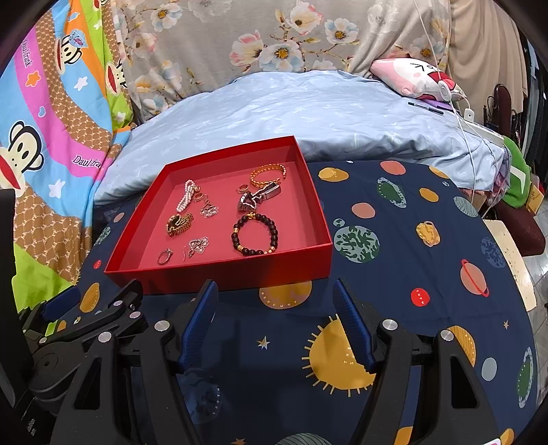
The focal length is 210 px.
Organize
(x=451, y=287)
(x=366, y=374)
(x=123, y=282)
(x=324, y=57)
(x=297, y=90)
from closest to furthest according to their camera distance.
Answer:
(x=366, y=374)
(x=451, y=287)
(x=123, y=282)
(x=297, y=90)
(x=324, y=57)

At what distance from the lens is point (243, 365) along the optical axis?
0.481ft

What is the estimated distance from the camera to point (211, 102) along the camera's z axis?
0.756 meters

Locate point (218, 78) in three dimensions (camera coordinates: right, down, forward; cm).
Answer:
(-29.1, -77.6, 85.0)

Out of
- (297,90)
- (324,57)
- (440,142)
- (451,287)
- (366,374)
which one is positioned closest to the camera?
(366,374)

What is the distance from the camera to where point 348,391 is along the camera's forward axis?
0.388 feet

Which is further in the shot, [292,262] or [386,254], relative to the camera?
[386,254]

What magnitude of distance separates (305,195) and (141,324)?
24.5cm

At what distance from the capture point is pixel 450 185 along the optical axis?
0.874 feet

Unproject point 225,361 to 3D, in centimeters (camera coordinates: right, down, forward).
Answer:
(-4.2, 11.0, 15.0)

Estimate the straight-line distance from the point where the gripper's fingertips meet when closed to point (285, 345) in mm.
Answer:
63

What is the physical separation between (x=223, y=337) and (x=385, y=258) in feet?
0.569

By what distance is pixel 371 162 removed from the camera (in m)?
0.328

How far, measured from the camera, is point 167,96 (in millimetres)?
872

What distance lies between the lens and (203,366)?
0.485ft

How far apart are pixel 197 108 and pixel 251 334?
88.3 cm

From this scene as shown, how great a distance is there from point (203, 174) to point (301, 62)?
2.953 ft

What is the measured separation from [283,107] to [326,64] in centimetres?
62.0

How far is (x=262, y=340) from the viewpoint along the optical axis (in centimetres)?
16.0

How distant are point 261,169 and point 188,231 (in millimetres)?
158

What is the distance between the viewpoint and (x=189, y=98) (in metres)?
0.852

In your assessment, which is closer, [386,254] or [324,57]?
[386,254]

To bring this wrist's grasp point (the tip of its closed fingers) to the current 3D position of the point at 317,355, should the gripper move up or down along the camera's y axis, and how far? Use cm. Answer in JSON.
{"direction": "down", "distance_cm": 6.2}

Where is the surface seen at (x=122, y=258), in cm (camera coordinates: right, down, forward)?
(-18.7, 3.4, 21.1)

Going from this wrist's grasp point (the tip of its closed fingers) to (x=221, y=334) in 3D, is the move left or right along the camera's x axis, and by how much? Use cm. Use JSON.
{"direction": "left", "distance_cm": 4.9}

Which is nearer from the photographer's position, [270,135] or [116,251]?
[116,251]

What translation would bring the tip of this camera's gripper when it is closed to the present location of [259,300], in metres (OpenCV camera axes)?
(-0.015, 0.028, 0.058)
